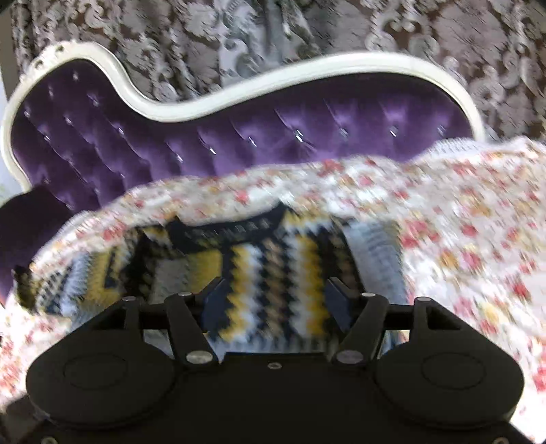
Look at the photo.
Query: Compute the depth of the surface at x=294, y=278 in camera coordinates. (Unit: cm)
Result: 23.8 cm
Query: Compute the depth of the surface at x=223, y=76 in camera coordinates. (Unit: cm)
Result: 45.9 cm
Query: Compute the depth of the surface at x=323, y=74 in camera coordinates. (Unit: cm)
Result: 39.9 cm
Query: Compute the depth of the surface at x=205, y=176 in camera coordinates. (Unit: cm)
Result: 53.8 cm
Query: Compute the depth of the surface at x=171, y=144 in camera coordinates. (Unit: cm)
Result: 53.0 cm
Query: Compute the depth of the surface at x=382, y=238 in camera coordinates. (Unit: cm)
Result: 23.8 cm
